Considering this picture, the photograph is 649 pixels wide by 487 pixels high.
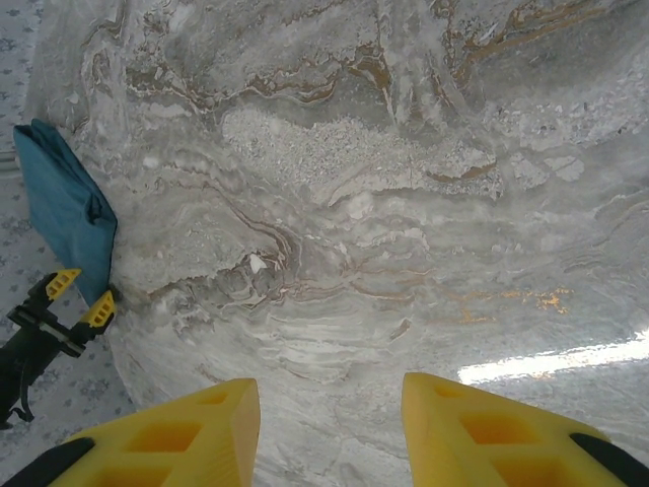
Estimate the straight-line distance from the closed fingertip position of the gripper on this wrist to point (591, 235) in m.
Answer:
0.165

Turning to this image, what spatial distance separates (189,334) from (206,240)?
0.152m

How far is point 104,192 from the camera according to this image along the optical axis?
526mm

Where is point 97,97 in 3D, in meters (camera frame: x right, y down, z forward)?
(-0.269, -0.172, 0.463)

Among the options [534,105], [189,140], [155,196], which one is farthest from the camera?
[155,196]

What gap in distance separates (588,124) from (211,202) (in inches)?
12.02

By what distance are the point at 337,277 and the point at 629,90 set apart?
0.671ft

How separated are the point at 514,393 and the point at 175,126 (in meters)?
0.359

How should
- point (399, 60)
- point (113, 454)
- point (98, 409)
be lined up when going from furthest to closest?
point (98, 409), point (399, 60), point (113, 454)

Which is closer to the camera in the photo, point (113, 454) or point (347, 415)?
point (113, 454)

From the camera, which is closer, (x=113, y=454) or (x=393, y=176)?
(x=113, y=454)

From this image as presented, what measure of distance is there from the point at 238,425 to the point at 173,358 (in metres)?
0.521

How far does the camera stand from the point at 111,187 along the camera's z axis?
0.510 meters

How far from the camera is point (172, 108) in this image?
374mm

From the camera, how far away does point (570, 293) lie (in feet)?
0.668

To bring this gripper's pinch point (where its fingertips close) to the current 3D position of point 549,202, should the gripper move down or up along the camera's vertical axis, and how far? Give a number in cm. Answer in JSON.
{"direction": "up", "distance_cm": 5.6}

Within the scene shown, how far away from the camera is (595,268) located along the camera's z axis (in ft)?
0.632

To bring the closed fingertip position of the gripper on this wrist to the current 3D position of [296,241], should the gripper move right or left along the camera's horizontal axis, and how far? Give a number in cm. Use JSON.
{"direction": "left", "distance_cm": 2.5}

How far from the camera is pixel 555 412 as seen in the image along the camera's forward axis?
228mm

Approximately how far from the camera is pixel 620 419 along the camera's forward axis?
20.6 centimetres

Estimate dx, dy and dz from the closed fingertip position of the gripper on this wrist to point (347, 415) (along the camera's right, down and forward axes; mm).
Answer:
(18, 114, 251)

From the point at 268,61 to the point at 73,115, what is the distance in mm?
377

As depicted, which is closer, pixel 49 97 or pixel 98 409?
pixel 49 97

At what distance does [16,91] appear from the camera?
0.621 metres

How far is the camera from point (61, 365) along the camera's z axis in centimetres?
71.9

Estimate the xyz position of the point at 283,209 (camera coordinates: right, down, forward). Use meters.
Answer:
(-0.034, -0.028, 0.320)

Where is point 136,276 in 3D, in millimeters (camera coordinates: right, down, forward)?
(-260, 45, 541)
